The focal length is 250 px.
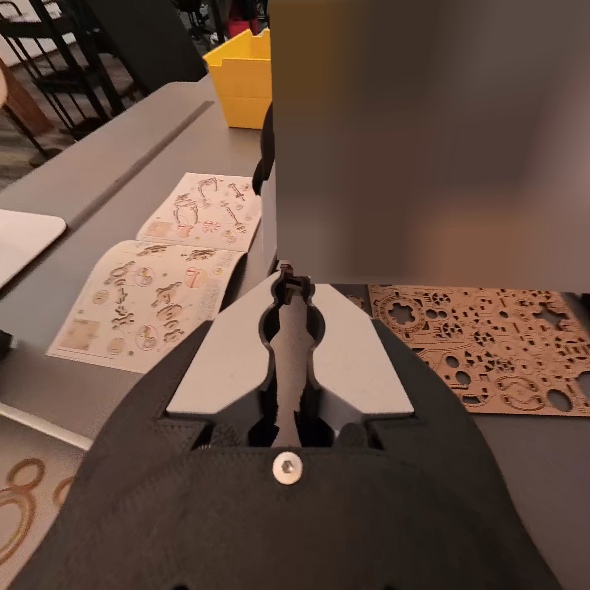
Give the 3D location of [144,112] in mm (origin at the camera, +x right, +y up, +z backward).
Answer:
(-330, 402, -547)

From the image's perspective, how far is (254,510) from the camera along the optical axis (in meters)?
0.045

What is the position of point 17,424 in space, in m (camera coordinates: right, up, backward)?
(-0.208, -0.097, -0.187)

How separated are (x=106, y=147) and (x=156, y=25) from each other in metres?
0.658

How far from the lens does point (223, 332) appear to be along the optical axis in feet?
0.295

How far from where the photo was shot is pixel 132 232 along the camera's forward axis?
31.6 centimetres

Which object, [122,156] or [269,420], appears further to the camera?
[122,156]

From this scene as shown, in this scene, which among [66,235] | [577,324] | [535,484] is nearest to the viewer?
[535,484]

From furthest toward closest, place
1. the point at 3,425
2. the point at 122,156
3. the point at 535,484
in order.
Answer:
1. the point at 122,156
2. the point at 3,425
3. the point at 535,484

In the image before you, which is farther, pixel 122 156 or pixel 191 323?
pixel 122 156

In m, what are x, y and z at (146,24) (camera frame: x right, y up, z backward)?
(-0.439, 0.796, -0.733)

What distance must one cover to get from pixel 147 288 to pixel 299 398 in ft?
0.582

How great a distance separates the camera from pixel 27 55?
6.109ft

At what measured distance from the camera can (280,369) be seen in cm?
20.8

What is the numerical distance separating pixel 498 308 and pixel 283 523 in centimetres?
27.0

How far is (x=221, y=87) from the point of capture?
0.425 metres

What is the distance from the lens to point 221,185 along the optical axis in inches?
14.52

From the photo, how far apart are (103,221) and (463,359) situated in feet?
1.435

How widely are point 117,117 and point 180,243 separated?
0.465m

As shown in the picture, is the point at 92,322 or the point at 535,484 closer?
the point at 535,484

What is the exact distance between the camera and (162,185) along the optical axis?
0.376m

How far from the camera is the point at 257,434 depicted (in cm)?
18.0

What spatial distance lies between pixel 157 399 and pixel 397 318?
211 millimetres
